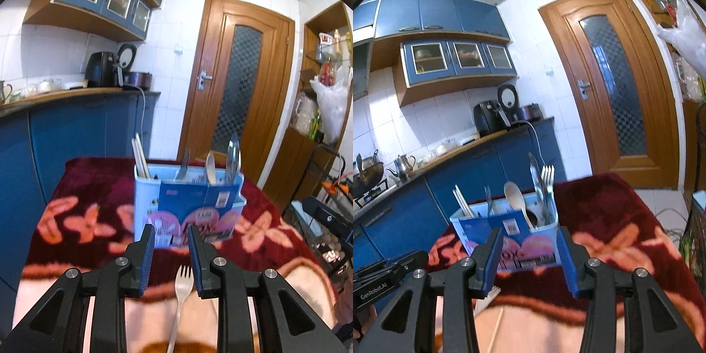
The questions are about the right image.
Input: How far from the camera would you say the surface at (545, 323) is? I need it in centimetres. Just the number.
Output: 16
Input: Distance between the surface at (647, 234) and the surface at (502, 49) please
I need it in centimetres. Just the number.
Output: 182
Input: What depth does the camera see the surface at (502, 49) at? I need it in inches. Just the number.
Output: 51
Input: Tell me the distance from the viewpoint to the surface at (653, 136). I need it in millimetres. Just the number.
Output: 1056
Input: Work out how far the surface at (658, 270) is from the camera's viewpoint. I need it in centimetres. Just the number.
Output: 16
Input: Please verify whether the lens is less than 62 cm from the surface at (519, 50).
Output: No
